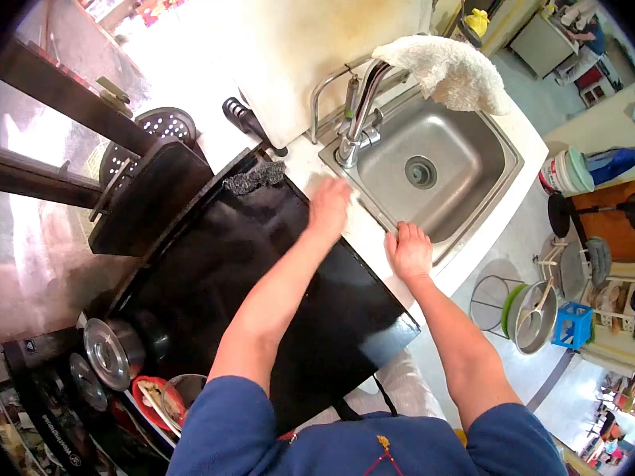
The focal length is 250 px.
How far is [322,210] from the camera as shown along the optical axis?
0.446 metres

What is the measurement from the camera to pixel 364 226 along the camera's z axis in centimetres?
50.8

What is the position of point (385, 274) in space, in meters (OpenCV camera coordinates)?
(0.146, 0.077, 0.503)

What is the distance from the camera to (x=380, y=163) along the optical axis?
26.54 inches

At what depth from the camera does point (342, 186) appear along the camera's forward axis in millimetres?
452

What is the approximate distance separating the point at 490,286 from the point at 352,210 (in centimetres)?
136.3

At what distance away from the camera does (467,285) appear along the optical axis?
120.4cm

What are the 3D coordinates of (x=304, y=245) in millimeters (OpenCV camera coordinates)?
(-21, 13, 406)

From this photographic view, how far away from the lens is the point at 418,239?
0.482m

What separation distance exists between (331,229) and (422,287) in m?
0.204

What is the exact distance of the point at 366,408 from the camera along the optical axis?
0.440 metres

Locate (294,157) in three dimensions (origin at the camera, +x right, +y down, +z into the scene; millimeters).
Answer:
(-51, -180, 521)

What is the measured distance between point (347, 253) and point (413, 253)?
13.8cm

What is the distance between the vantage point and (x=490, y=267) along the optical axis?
1259 millimetres

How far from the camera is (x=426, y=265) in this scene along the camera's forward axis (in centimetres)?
47.1

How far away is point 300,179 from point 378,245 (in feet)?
0.714
